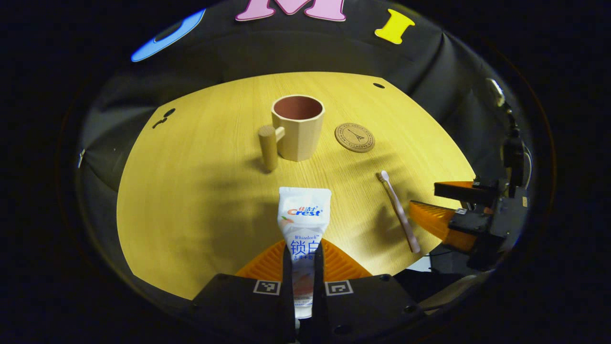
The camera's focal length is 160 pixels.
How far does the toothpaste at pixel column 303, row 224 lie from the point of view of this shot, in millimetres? 122 millimetres
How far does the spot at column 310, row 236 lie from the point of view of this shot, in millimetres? 117 millimetres
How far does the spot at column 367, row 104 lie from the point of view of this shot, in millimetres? 391 millimetres
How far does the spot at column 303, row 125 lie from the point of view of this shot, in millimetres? 198 millimetres
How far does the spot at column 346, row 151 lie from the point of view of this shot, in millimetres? 294 millimetres
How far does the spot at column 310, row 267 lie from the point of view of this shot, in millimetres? 103 millimetres
